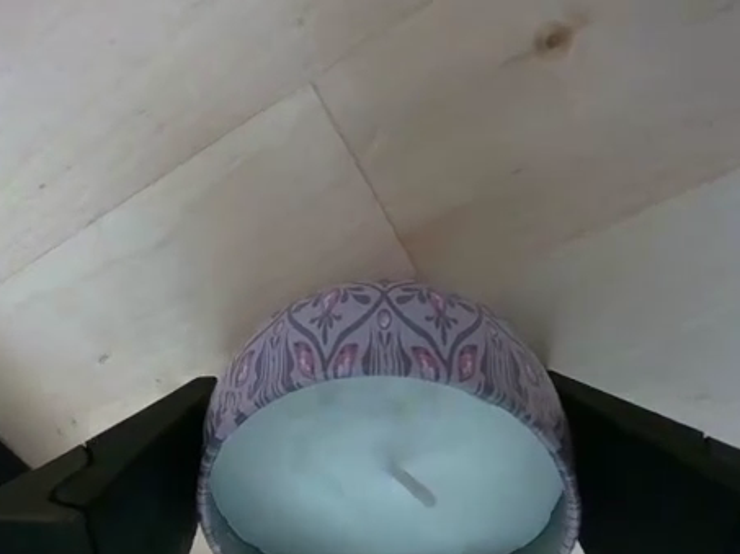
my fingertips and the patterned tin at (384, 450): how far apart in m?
0.022
